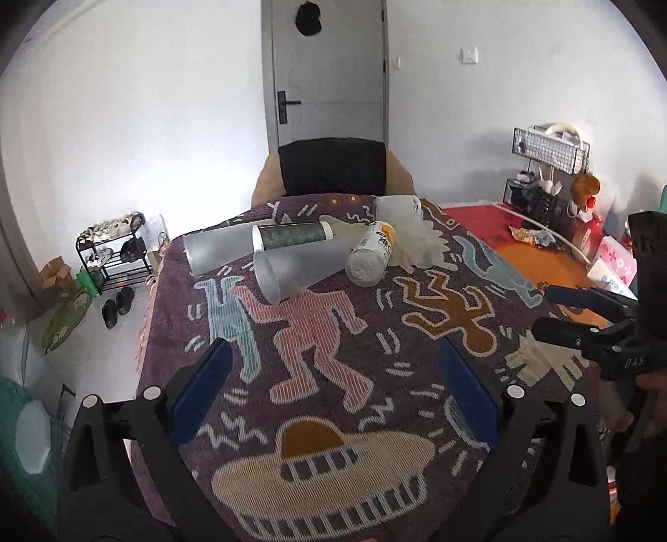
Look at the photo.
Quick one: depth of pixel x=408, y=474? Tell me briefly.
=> From where the picture was taken, pixel x=408, y=474 is about 0.182 meters away.
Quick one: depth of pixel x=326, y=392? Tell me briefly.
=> From where the picture was taken, pixel x=326, y=392 is about 0.267 meters away.
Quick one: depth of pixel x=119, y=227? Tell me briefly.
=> From where the picture was taken, pixel x=119, y=227 is about 1.273 meters away.
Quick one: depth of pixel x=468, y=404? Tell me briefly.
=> From where the picture was taken, pixel x=468, y=404 is about 0.077 meters away.
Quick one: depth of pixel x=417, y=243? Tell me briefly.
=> From where the picture was taken, pixel x=417, y=243 is about 0.464 meters away.
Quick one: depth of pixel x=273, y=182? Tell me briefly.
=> From where the picture was taken, pixel x=273, y=182 is about 0.662 meters away.
